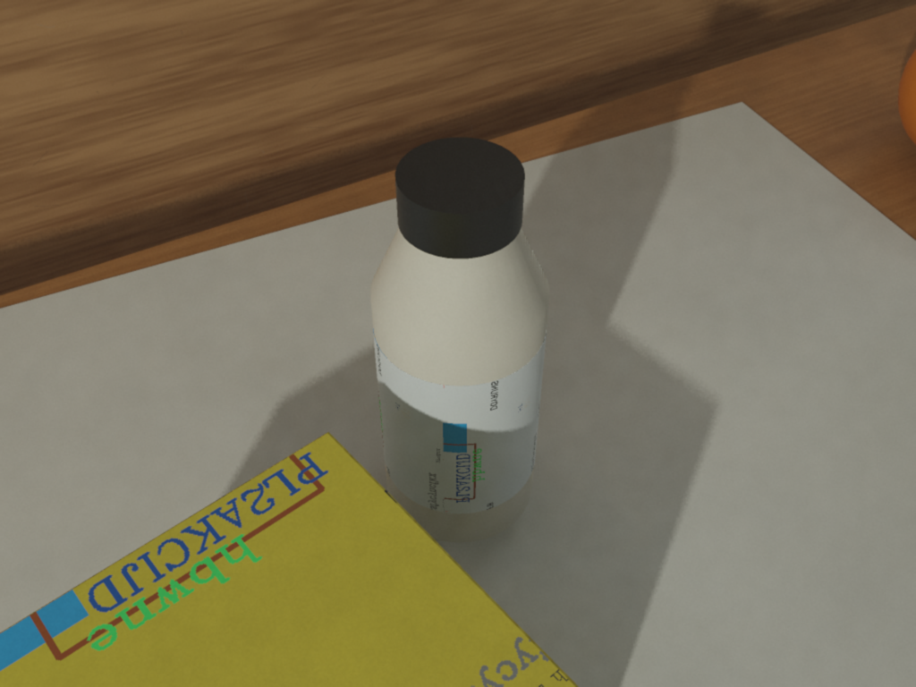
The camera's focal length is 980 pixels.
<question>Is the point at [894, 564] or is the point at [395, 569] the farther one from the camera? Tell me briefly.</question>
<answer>Looks like the point at [894, 564].</answer>
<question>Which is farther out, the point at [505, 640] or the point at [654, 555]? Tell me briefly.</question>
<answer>The more distant is the point at [654, 555].</answer>
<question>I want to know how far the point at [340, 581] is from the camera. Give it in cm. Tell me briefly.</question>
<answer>20.1cm.</answer>
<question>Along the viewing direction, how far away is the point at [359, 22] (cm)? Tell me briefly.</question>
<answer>Around 69.7cm.</answer>
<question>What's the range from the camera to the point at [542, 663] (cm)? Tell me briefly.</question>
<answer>Around 18.8cm.</answer>
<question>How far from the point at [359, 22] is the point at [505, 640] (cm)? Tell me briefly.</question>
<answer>roughly 58.6cm</answer>
